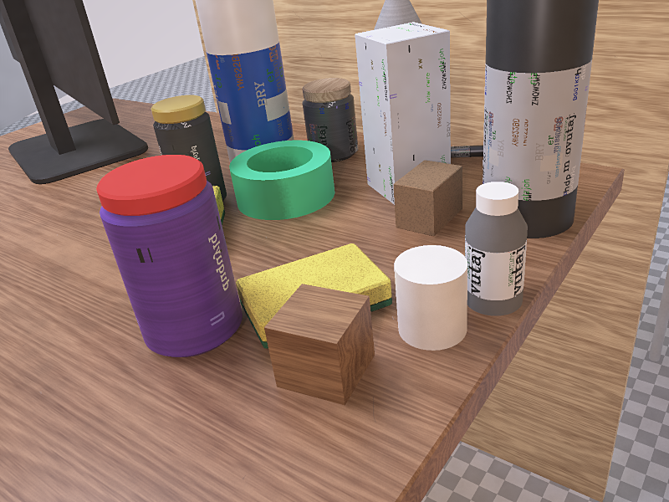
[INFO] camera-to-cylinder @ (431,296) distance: 0.41 metres
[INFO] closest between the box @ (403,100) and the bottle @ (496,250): The bottle
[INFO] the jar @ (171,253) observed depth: 0.41 metres
